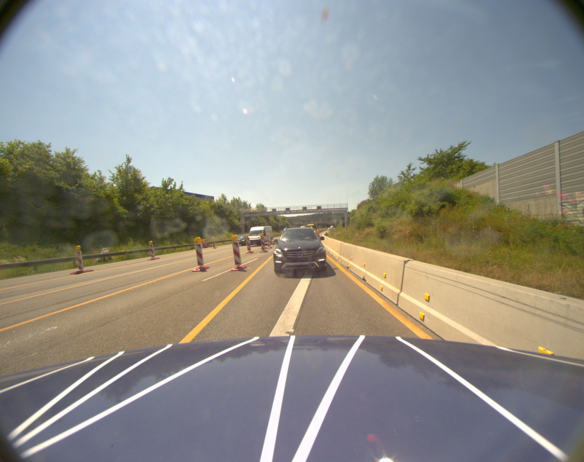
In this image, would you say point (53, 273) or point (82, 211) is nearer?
point (53, 273)

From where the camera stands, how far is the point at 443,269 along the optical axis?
313 inches

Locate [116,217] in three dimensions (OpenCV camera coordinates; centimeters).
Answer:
(-2102, -192, 2443)

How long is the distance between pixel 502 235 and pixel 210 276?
14.0m

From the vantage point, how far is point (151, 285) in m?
7.56

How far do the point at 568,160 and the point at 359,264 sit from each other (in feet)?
44.8

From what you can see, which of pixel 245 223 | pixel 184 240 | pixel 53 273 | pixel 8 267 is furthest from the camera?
pixel 245 223

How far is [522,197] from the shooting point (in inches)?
525

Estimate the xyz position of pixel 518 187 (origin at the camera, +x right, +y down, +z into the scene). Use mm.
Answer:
(14921, -3003, 13553)

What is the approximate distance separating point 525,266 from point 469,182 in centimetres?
1473

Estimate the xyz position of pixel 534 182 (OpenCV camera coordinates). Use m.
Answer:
(14.71, -3.12, 12.52)

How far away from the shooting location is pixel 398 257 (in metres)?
10.9

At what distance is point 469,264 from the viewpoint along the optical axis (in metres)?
7.55

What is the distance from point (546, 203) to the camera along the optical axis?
1182 cm

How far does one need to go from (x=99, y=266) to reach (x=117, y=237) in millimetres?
9899

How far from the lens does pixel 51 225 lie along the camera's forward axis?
1900 centimetres

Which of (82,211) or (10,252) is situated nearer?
(10,252)

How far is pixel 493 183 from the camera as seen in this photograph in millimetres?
15594

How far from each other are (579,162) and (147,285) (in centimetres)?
2057

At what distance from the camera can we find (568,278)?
18.1ft

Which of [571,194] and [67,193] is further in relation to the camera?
[67,193]

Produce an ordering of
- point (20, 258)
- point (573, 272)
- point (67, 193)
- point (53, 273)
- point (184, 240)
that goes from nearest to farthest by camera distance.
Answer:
point (573, 272)
point (53, 273)
point (20, 258)
point (67, 193)
point (184, 240)

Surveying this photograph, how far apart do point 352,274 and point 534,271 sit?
17.3ft
